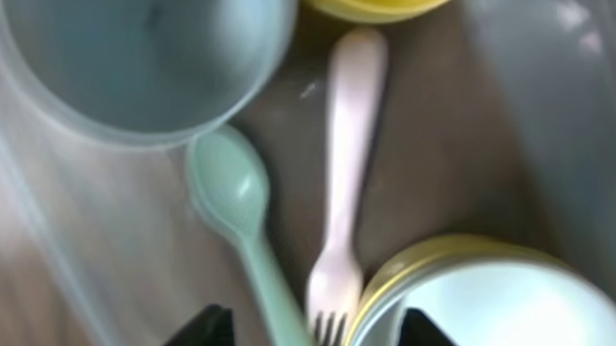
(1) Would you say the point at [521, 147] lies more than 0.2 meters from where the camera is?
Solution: Yes
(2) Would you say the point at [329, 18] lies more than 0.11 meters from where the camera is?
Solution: Yes
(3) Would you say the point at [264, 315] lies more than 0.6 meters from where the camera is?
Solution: No
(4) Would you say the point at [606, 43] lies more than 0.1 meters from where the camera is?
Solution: Yes
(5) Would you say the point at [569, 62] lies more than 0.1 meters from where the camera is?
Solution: Yes
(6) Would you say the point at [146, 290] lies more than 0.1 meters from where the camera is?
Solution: Yes
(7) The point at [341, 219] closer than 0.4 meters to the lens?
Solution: Yes
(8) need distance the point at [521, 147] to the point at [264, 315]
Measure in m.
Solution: 0.157
